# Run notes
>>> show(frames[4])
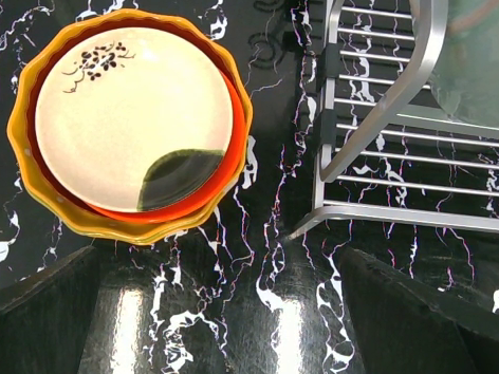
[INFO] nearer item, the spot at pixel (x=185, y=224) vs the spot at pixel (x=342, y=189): spot at pixel (x=185, y=224)
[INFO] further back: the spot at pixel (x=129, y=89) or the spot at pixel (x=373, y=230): spot at pixel (x=373, y=230)
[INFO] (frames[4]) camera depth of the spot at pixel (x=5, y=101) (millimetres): 386
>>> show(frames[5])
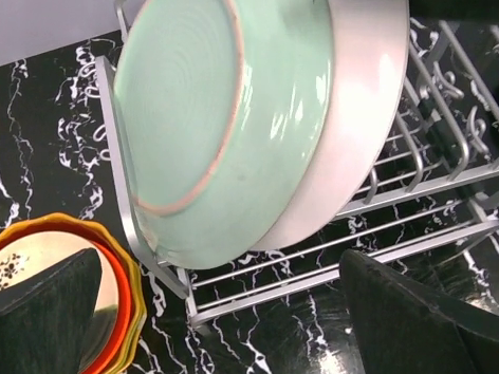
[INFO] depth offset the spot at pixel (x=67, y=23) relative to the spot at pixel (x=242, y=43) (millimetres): 389
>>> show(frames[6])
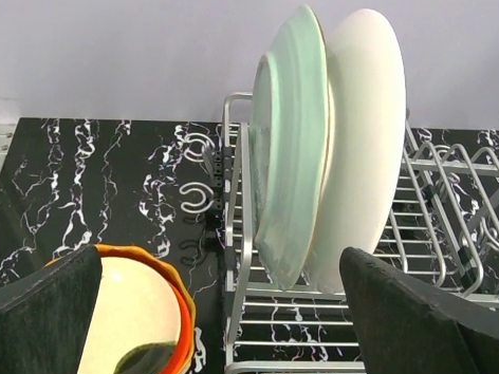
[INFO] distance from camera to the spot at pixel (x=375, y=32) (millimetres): 238
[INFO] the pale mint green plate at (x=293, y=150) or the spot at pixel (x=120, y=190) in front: pale mint green plate at (x=293, y=150)
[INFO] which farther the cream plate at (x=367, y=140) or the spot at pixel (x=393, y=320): cream plate at (x=367, y=140)
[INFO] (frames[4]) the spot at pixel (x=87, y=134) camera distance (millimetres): 321
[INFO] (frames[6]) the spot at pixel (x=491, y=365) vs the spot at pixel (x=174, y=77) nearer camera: spot at pixel (x=491, y=365)
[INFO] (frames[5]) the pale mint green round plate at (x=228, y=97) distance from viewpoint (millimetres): 197
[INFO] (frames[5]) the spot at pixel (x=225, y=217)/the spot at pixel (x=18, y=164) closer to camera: spot at pixel (x=225, y=217)
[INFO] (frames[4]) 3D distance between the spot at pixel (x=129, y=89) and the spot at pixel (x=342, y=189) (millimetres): 213
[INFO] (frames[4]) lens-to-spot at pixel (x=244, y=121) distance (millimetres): 332
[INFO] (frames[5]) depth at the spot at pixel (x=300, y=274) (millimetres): 460
